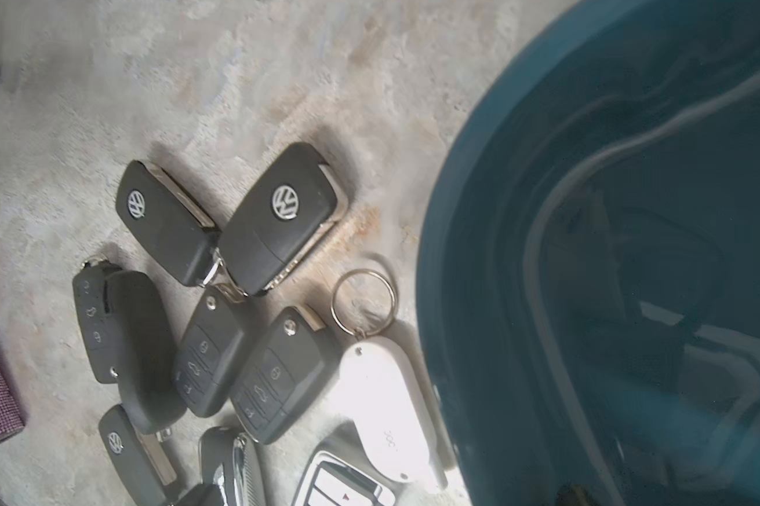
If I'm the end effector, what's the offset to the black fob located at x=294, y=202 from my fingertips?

3.7 cm to the left, then 4.2 cm up, then 8.4 cm forward

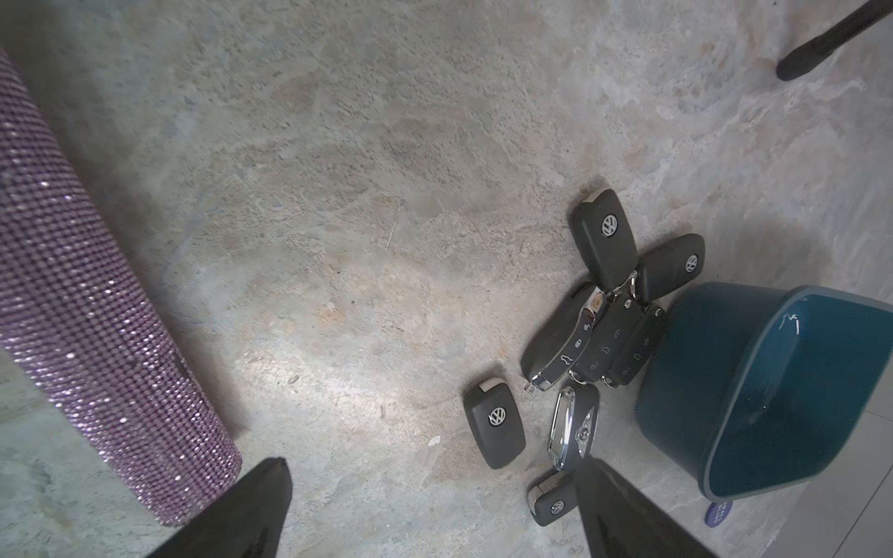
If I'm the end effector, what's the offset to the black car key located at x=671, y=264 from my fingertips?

17.1 cm to the right, then 0.4 cm up, then 14.6 cm forward

